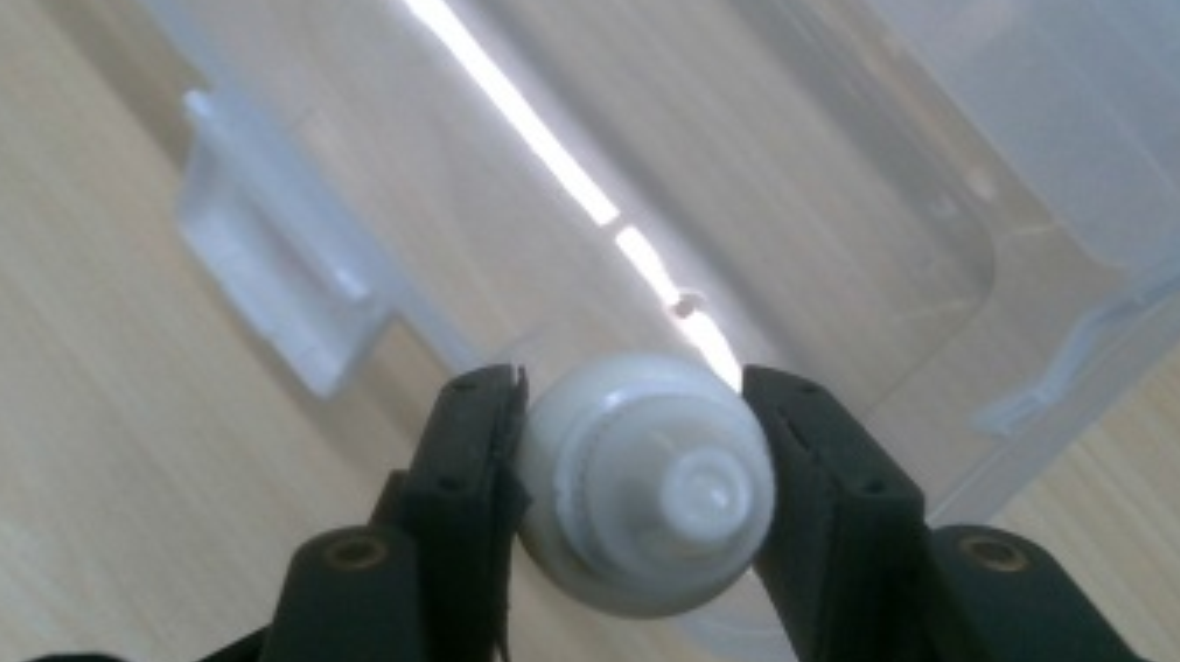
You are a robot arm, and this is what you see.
the small white bottle width, estimated	2.7 centimeters
